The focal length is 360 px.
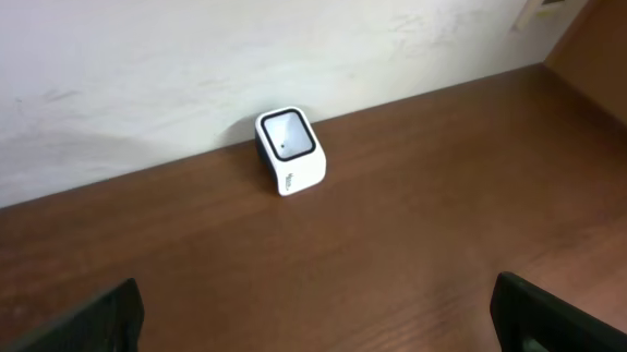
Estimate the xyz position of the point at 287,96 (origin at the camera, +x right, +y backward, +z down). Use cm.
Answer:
(-4.6, -63.0, -14.2)

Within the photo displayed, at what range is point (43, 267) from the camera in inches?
19.21

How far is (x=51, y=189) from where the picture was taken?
553 mm

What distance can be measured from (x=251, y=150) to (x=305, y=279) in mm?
260

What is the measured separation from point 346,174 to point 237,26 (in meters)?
0.31

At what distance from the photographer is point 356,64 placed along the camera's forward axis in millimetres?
646

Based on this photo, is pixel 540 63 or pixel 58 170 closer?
pixel 58 170

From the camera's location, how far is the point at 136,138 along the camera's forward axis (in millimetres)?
553

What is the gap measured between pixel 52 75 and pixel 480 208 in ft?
2.21

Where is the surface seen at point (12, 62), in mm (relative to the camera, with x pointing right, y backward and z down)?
(-338, -397, -128)

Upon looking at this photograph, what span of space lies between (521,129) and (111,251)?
2.743 ft

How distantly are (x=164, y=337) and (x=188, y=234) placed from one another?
14.5 cm

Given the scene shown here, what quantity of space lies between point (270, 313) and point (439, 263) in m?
0.27

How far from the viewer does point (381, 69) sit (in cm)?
68.8

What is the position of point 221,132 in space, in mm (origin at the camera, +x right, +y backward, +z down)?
(-161, -624, -77)

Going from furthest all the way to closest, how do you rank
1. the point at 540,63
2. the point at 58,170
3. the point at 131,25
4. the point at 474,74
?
the point at 540,63, the point at 474,74, the point at 58,170, the point at 131,25

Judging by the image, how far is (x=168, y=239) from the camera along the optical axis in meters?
0.53

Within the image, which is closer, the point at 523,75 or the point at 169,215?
the point at 169,215

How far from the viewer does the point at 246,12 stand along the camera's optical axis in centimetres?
47.3

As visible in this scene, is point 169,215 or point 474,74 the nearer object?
point 169,215

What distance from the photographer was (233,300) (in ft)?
1.61

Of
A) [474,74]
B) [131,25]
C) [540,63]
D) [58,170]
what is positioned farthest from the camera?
[540,63]

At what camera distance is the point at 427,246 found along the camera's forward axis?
22.60 inches
